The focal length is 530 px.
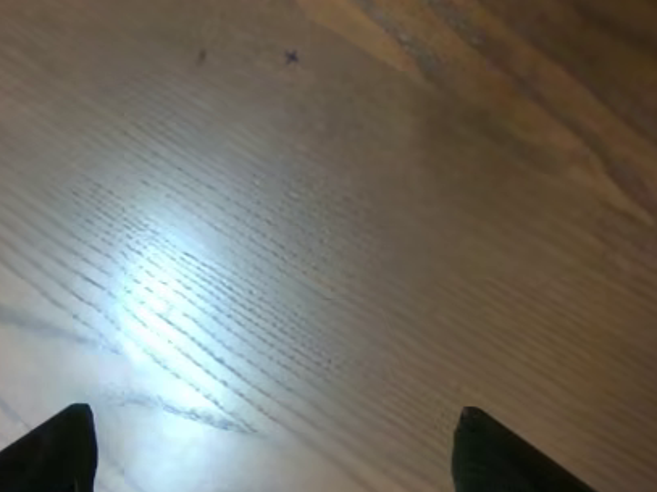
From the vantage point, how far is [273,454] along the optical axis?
26.1 cm

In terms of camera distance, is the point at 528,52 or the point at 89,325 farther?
the point at 89,325

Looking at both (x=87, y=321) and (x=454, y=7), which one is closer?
(x=454, y=7)

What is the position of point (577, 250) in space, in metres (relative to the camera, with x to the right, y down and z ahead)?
(0.103, 0.002, 0.230)

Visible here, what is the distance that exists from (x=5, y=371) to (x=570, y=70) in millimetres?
300

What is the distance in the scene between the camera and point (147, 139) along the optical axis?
0.228 meters

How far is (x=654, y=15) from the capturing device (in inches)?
8.20

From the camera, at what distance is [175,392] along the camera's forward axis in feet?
0.842

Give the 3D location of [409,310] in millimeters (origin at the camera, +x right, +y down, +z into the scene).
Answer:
(35, 29, 240)

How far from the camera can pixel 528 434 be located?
0.823ft

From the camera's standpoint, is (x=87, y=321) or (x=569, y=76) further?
(x=87, y=321)

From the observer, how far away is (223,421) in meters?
0.259

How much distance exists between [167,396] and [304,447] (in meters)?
0.074

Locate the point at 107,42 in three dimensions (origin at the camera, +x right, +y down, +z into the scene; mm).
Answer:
(-96, -88, 219)

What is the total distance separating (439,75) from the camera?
216 mm

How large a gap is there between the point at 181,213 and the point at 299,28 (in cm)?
9.5

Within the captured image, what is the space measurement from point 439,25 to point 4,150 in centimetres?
20.1

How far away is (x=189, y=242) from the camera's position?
23.8 centimetres

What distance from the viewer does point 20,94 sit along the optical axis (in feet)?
0.741

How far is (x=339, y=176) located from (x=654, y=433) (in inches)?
7.16

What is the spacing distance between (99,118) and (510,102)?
17.5 cm
